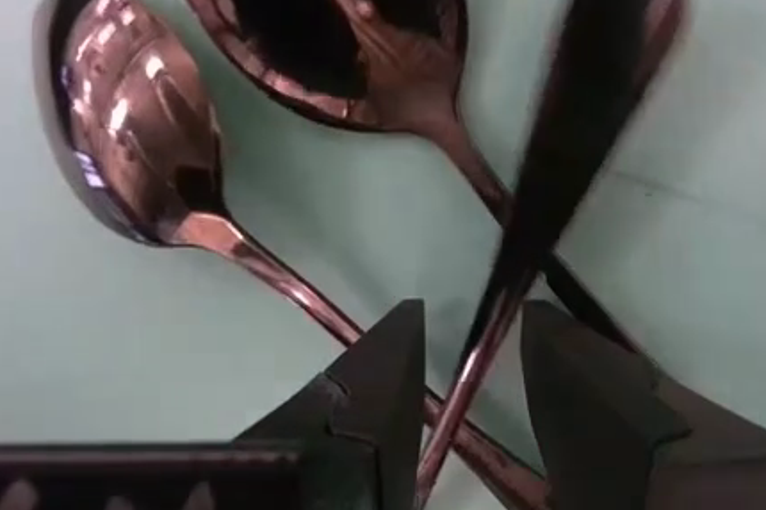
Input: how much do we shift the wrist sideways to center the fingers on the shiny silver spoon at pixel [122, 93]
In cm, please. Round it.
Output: left by 6
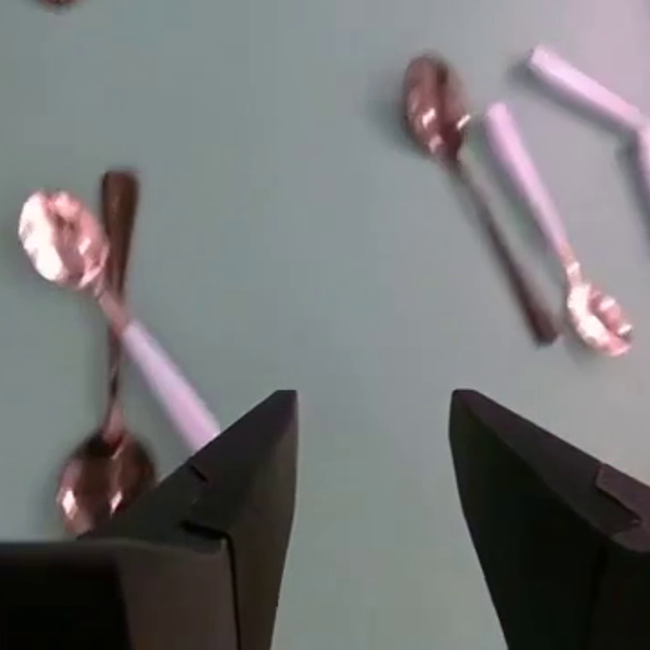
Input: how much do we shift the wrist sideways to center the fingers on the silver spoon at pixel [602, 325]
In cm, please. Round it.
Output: right by 14
